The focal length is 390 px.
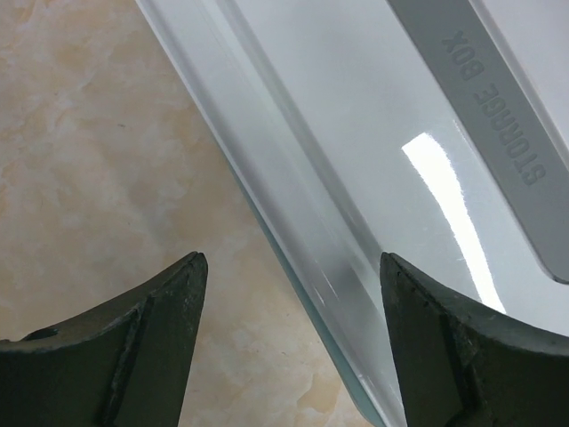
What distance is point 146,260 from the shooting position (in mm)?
307

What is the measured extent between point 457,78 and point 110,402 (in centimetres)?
16.5

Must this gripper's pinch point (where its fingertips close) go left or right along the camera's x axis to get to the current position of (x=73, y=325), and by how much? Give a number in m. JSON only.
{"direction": "left", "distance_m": 0.048}

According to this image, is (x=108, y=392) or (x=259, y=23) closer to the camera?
(x=108, y=392)

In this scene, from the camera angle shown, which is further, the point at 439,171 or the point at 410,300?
the point at 439,171

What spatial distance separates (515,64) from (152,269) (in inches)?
10.74

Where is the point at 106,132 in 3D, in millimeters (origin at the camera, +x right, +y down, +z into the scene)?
(-143, -65, 309)

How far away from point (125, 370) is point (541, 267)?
0.162m

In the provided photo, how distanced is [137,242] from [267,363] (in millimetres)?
142

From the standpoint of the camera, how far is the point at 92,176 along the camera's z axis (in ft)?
1.008

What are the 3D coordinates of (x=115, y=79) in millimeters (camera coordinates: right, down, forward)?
(-137, -108, 312)

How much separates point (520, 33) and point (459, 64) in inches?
1.23

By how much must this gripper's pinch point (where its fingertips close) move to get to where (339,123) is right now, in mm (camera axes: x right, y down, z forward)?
(19, -56, 5)

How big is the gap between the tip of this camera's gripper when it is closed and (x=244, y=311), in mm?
175

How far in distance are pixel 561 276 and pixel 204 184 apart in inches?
9.56

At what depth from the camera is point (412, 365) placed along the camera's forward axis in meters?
0.109

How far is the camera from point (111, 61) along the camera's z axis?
1.024 ft

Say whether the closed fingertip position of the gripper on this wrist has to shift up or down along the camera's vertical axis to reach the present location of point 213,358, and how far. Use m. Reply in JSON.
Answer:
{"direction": "down", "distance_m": 0.097}

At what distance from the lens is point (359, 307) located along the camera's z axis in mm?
149

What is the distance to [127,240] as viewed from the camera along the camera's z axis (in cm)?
30.7

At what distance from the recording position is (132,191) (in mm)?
309

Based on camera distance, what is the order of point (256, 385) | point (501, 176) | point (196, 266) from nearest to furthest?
point (196, 266), point (501, 176), point (256, 385)

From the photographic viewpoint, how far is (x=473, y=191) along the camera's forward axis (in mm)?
156

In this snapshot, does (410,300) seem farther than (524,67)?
No

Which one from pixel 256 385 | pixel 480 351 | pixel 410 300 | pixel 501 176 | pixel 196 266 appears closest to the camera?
pixel 480 351

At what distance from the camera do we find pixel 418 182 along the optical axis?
15.4 cm

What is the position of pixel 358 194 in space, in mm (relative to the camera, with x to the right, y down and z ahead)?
(29, -8, 152)
